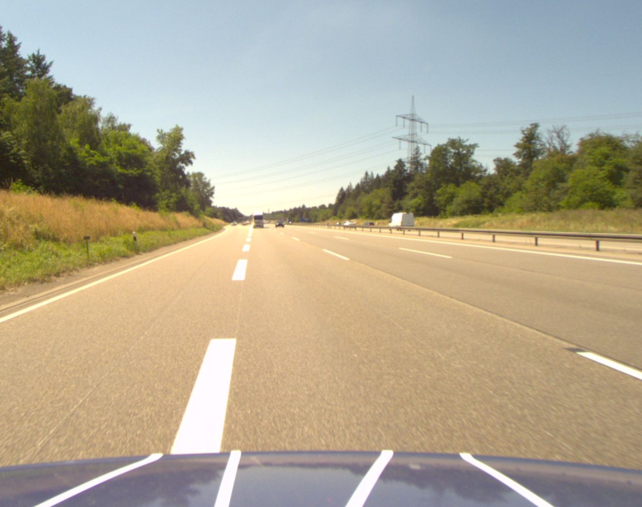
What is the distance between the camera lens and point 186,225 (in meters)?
48.9

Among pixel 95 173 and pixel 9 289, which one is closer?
pixel 9 289

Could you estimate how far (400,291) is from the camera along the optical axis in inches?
398

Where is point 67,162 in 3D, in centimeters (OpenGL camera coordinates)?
(-2516, 889, -3981)

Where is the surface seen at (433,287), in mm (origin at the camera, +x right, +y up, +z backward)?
(2354, -736, -10841)

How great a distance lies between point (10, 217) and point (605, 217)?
55873 millimetres

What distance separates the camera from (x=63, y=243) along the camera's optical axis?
15.9 meters

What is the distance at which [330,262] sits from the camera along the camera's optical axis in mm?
16475

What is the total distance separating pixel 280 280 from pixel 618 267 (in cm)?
961

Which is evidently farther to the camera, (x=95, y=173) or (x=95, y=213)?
(x=95, y=173)

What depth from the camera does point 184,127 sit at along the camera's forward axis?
72.2 metres

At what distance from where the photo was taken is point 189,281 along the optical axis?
39.2 ft

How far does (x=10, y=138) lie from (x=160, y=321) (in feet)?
124

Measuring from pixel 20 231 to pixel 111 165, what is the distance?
112 feet

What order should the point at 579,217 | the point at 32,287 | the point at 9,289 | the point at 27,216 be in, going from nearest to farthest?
the point at 9,289
the point at 32,287
the point at 27,216
the point at 579,217

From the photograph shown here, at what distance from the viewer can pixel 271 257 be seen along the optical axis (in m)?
19.1

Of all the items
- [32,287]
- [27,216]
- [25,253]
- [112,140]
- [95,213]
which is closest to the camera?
[32,287]

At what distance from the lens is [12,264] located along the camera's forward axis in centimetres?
1127

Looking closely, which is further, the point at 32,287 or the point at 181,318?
the point at 32,287

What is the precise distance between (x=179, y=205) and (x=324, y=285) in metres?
62.6

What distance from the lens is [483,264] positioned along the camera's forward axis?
618 inches

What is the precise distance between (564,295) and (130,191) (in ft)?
140

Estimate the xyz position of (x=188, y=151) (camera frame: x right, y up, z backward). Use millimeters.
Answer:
(-23039, 17332, -72345)
